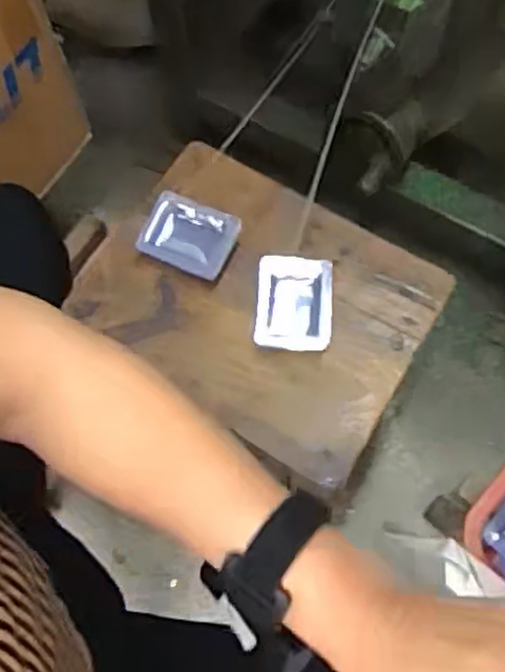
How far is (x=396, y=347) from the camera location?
695mm

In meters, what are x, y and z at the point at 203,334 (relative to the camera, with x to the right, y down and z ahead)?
(-0.045, -0.004, 0.698)

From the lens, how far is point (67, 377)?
0.354 meters

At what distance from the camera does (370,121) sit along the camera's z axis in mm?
962

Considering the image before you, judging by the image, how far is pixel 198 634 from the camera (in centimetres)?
62.8

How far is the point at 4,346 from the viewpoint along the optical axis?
34.5 centimetres

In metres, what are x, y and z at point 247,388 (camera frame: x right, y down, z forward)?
(-0.003, 0.046, 0.683)

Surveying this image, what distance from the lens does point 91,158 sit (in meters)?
1.299

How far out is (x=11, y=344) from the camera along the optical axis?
346 mm

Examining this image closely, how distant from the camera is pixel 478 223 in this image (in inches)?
41.40

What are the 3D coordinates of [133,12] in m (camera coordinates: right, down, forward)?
(-0.215, -0.602, 1.319)

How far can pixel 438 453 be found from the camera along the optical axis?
1.140 meters

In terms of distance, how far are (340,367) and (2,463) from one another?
314 millimetres
